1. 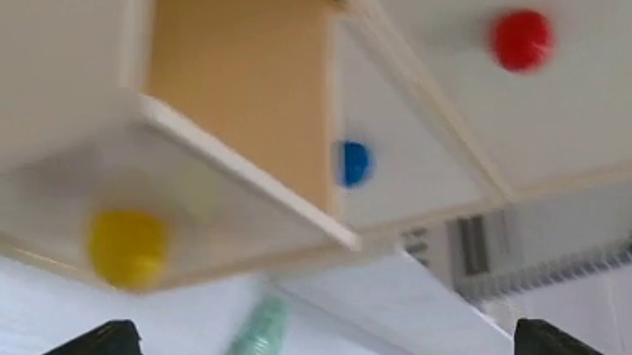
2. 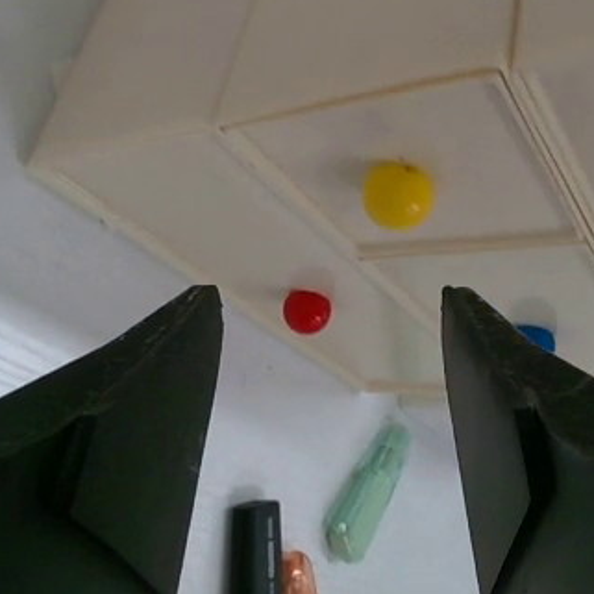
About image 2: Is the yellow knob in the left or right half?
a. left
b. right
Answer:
b.
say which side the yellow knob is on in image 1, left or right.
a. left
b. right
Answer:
a.
